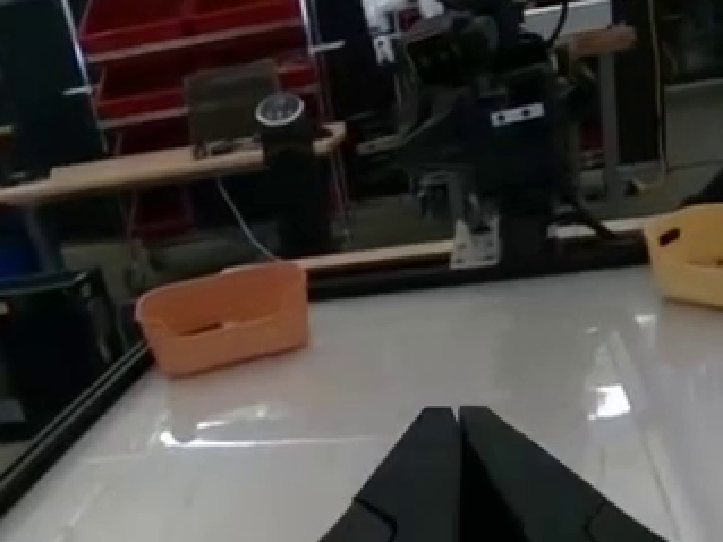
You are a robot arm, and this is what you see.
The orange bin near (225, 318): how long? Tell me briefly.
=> Roughly 14.3 centimeters at its longest.
